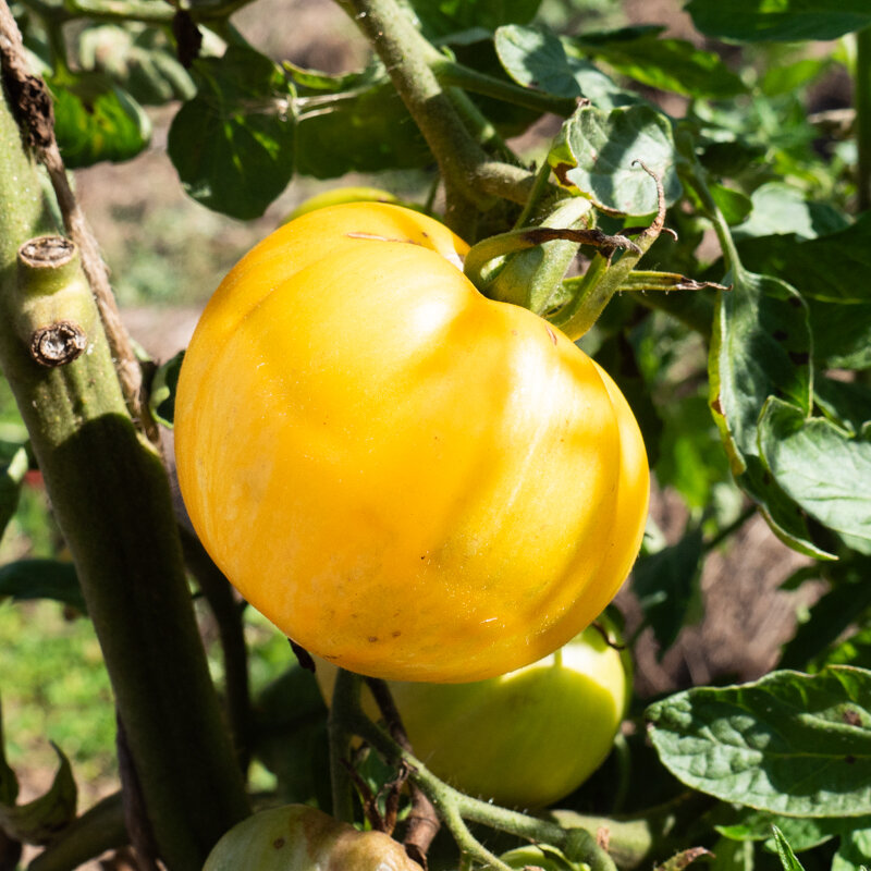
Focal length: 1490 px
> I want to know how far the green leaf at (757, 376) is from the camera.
About 278 mm.
